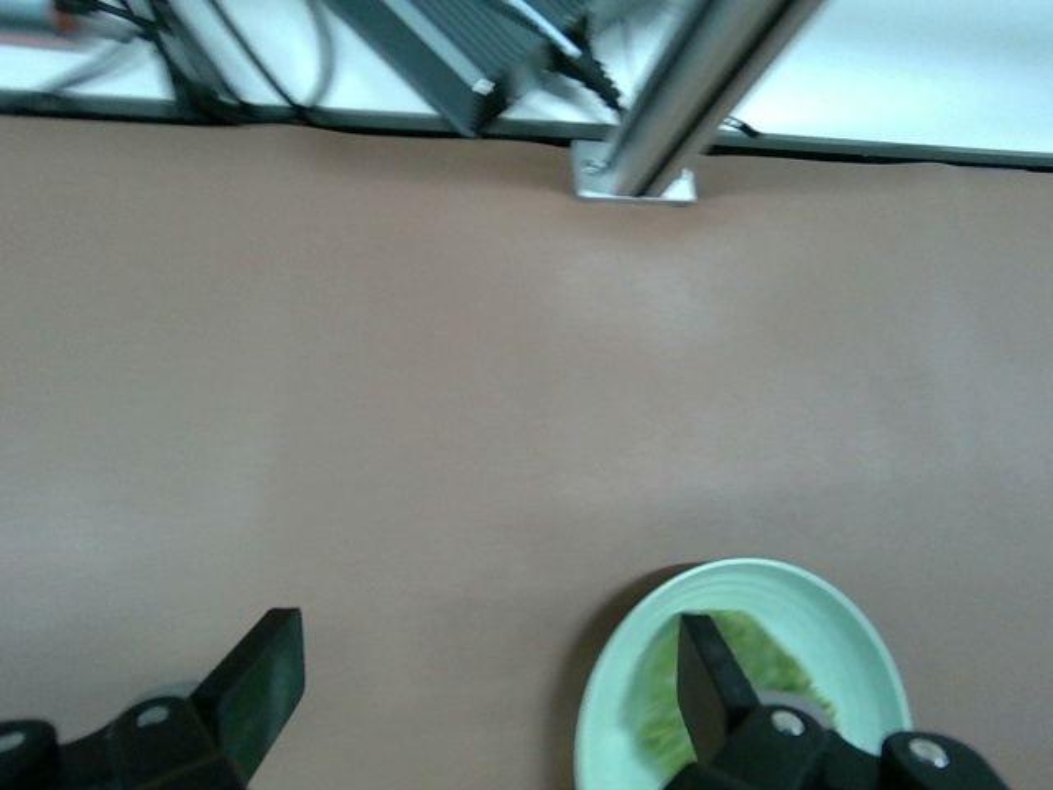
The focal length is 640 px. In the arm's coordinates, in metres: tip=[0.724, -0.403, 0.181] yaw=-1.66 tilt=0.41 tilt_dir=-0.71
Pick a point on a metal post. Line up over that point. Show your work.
Metal post: pixel (726, 41)
Going straight down, the gripper lands at: (431, 601)
Error right in the image ≈ 0.121 m
Error up in the image ≈ 0.254 m
Image right, in the arm's axes = (cos(yaw), sin(yaw)) = (cos(-1.66), sin(-1.66)) = (-0.089, -0.996)
Image up, in the arm's axes = (-sin(yaw), cos(yaw)) = (0.996, -0.089)
Move = error right * image right + error up * image up = 0.121 * (-0.089, -0.996) + 0.254 * (0.996, -0.089) = (0.242, -0.143) m
Target = tip + move = (0.724, -0.403) + (0.242, -0.143) = (0.966, -0.546) m
Distance to move = sqrt(0.242^2 + (-0.143)^2) = 0.281 m
Already lined up (within 0.02 m)? 0.281 >= 0.02, so no
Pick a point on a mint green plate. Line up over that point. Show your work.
Mint green plate: pixel (798, 608)
Going straight down, the gripper lands at: (431, 601)
Error right in the image ≈ 0.211 m
Error up in the image ≈ -0.010 m
Image right, in the arm's axes = (cos(yaw), sin(yaw)) = (cos(-1.66), sin(-1.66)) = (-0.089, -0.996)
Image up, in the arm's axes = (-sin(yaw), cos(yaw)) = (0.996, -0.089)
Move = error right * image right + error up * image up = 0.211 * (-0.089, -0.996) + (-0.010) * (0.996, -0.089) = (-0.029, -0.209) m
Target = tip + move = (0.724, -0.403) + (-0.029, -0.209) = (0.695, -0.612) m
Distance to move = sqrt((-0.029)^2 + (-0.209)^2) = 0.211 m
Already lined up (within 0.02 m)? 0.211 >= 0.02, so no
